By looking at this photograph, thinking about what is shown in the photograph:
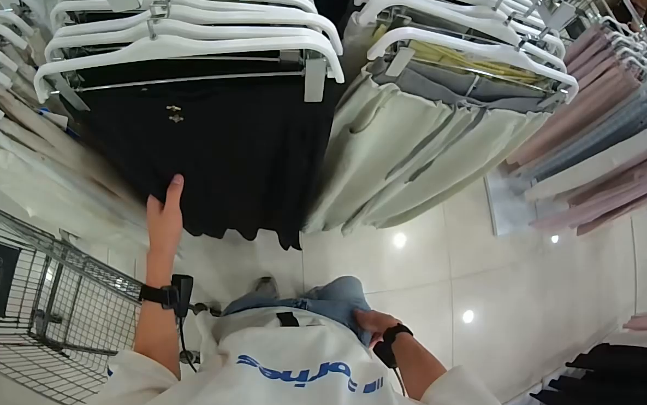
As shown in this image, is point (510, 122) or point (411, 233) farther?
point (411, 233)

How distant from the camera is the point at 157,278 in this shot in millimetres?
431

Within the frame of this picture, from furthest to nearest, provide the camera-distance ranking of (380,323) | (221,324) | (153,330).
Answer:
(380,323) > (221,324) > (153,330)

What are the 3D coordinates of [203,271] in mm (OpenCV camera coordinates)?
(-517, 315, 1403)

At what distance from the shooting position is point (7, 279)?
26.91 inches

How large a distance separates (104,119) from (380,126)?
400 mm

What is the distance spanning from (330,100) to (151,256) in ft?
1.093

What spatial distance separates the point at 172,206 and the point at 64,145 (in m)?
0.224

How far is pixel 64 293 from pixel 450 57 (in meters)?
1.252

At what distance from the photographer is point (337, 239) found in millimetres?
1481

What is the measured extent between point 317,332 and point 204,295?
1.032 metres

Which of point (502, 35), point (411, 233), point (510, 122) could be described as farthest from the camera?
point (411, 233)

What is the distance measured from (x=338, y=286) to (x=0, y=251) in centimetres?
101.5

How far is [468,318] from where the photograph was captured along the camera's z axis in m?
1.508

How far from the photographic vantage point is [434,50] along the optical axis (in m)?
0.407

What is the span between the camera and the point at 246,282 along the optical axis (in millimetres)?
1426

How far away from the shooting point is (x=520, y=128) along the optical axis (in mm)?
509

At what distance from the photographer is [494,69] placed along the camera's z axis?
425 mm

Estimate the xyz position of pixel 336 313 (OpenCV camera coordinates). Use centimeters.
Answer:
(3.6, 25.3, 74.1)

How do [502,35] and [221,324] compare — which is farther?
[221,324]

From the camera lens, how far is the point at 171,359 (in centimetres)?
40.8

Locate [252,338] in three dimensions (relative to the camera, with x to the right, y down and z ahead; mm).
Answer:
(-93, 199, 453)
